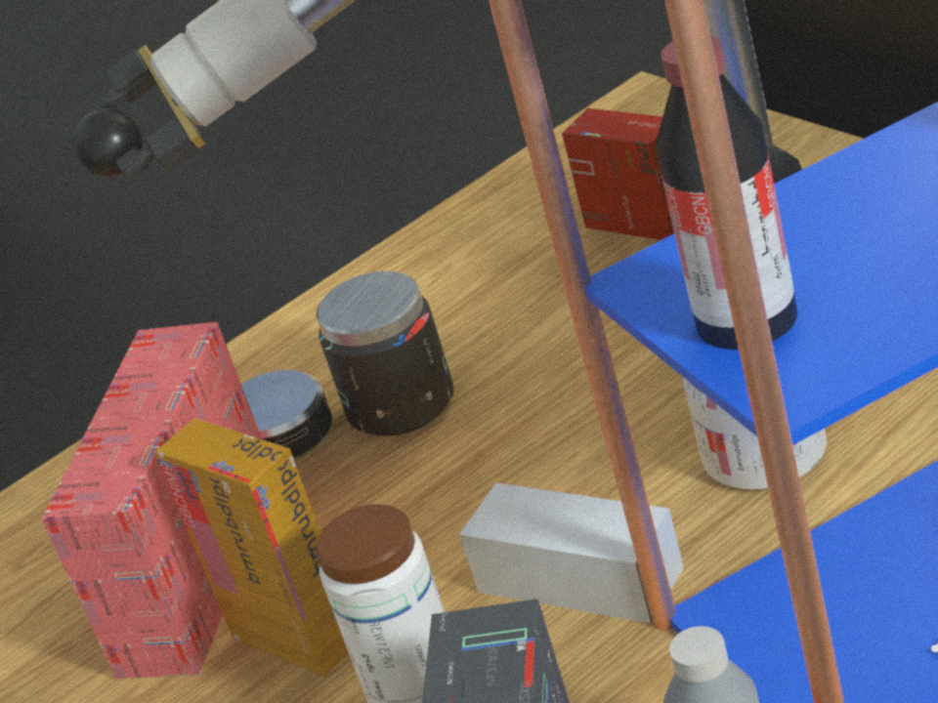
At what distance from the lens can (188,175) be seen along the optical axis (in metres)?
3.40

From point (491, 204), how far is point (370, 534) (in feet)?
2.08

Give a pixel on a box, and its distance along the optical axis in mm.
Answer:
(136,508), 1352 mm

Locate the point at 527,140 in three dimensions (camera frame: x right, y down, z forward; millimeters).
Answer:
(32, -116, 1146)

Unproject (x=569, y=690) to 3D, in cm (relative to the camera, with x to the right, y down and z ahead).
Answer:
(6.3, 21.5, 132.3)

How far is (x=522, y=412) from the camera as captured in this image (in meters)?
1.58

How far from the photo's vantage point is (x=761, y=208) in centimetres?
107.0

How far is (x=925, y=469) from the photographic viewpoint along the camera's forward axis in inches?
55.07

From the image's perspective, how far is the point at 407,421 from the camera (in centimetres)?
157.9

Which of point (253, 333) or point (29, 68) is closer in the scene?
point (253, 333)

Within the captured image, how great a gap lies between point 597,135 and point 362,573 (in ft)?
1.89

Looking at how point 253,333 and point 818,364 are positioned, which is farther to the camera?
point 253,333

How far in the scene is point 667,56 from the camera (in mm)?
1041

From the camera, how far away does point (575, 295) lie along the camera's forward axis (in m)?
1.20

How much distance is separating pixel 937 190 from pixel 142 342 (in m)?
0.60

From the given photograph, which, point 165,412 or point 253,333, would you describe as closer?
point 165,412

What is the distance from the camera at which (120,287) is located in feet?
10.36

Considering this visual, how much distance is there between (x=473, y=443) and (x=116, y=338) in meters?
1.57
